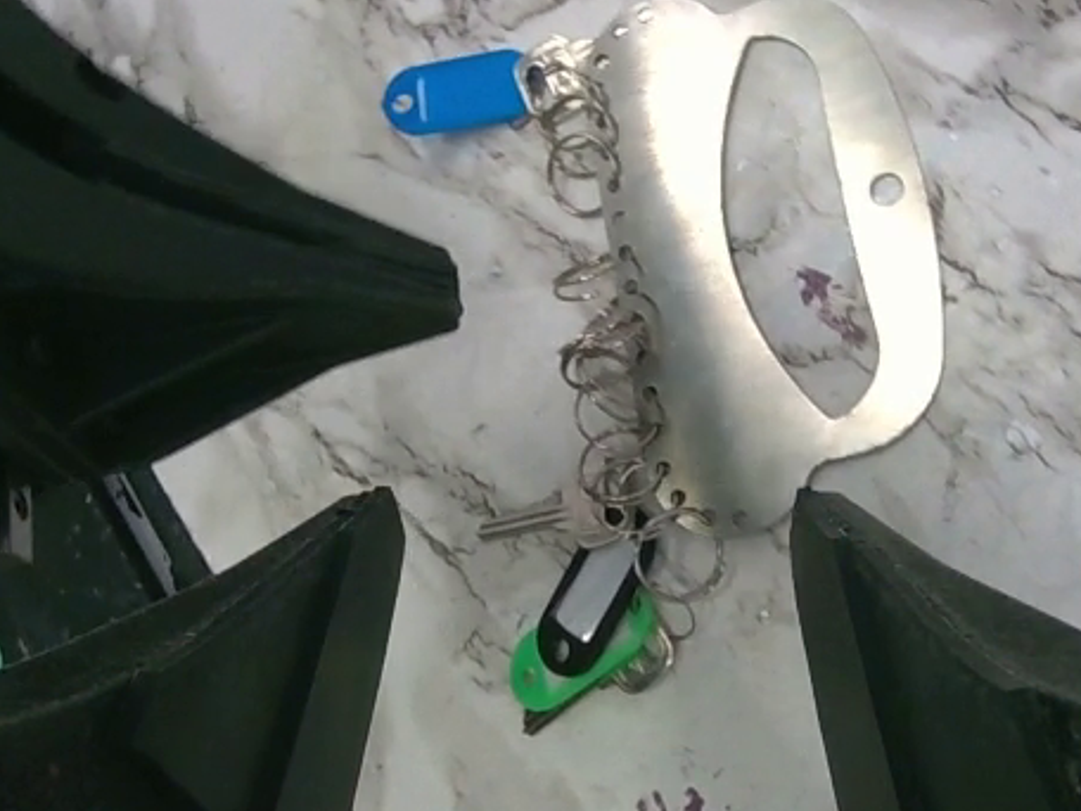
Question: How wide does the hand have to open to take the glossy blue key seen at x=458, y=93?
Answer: 0.9 inches

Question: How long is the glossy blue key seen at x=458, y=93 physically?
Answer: 1.7 inches

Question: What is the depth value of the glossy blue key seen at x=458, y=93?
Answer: 11.0 inches

